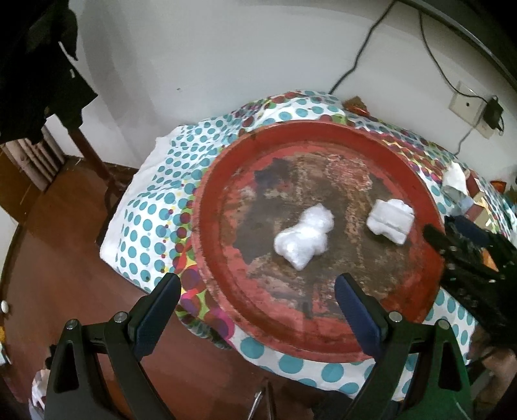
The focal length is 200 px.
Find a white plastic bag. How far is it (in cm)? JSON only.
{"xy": [299, 242], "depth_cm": 18.2}
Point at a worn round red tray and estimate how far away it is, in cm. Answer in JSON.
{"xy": [280, 169], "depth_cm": 28.1}
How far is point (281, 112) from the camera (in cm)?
32.7
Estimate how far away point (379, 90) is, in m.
0.316
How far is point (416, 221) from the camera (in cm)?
23.0
